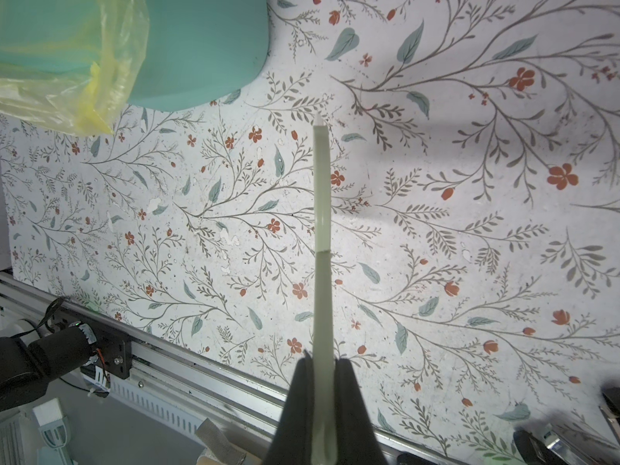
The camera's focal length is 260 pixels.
which farther the point at (90, 273) vs the point at (150, 242) ... The point at (90, 273).
the point at (223, 417) → the point at (90, 273) length ... 31 cm.
sensor-to-point at (490, 316) distance ... 22 cm.
depth reading for the point at (136, 172) ... 38 cm.
the point at (223, 417) distance from viewpoint ... 37 cm.
point-to-point distance the point at (203, 266)–the point at (396, 173) ... 26 cm.
nearer to lens (the point at (203, 266) / the point at (396, 173)) ... The point at (396, 173).
